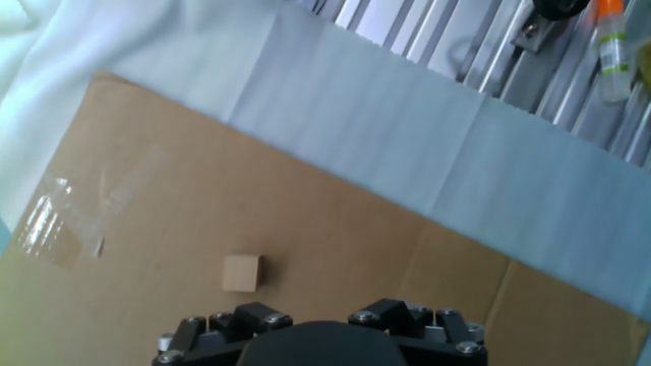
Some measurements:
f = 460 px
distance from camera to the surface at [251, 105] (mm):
453
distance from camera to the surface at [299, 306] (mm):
434
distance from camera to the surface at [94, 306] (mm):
430
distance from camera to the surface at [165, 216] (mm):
437
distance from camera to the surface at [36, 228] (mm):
433
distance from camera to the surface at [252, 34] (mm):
458
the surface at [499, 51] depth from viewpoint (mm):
466
